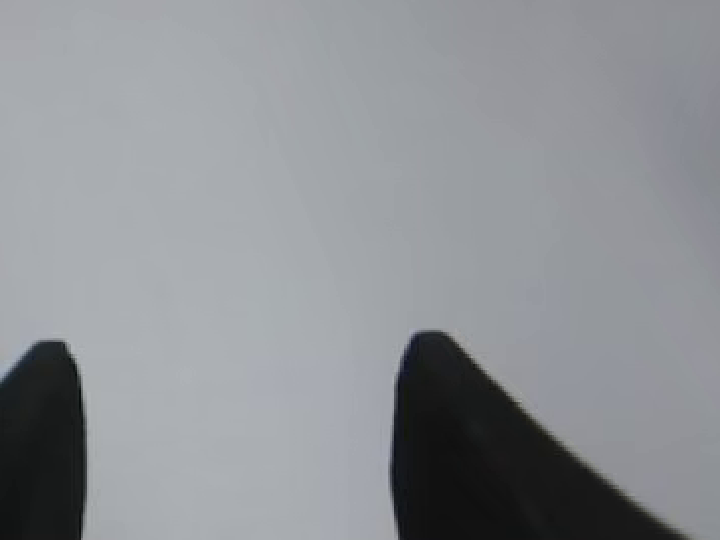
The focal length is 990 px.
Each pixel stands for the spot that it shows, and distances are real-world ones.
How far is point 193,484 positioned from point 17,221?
120mm

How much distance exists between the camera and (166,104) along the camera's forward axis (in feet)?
1.247

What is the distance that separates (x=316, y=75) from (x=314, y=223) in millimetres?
71

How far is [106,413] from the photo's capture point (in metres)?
0.314

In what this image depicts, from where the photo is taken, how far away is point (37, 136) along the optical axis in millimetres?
369

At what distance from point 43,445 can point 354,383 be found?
22.6cm

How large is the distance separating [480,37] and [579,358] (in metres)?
0.145

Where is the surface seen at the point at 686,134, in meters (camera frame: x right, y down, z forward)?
(0.119, -0.050, 0.380)

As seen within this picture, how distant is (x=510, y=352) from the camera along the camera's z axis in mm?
329

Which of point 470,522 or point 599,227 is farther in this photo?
point 599,227

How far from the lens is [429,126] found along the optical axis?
14.93 inches

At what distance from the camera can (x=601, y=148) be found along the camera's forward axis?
14.77 inches

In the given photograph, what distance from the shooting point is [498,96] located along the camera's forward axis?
0.388 metres

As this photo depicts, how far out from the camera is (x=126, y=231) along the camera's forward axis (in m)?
0.348

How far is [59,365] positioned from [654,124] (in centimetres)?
31.6

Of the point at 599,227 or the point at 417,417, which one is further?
the point at 599,227

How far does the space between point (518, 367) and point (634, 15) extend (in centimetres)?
17.1

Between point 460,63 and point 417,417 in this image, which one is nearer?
point 417,417

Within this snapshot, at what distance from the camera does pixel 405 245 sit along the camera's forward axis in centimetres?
35.0

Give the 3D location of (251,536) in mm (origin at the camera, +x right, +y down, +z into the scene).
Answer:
(-32, 78, 295)

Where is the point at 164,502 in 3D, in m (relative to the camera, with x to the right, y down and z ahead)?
(-0.059, 0.070, 0.300)
